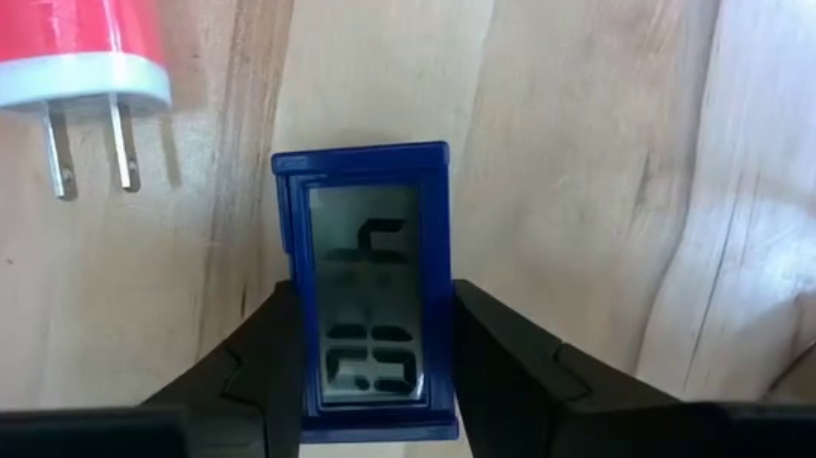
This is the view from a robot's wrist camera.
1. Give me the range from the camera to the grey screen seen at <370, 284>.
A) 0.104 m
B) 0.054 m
A
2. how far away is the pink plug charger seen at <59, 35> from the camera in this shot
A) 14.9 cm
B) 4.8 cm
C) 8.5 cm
C
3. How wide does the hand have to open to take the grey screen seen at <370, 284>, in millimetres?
22 mm
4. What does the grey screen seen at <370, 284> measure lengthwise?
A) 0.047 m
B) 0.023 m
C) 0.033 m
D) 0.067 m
A
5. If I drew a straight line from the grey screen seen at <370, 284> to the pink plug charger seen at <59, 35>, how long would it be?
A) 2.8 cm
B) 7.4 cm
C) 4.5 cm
B
